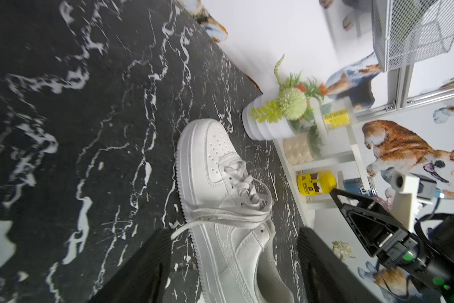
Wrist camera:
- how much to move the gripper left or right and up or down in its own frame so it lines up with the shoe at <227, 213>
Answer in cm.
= 1.1 to the left and 11.8 down
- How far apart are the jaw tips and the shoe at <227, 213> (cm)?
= 16.6
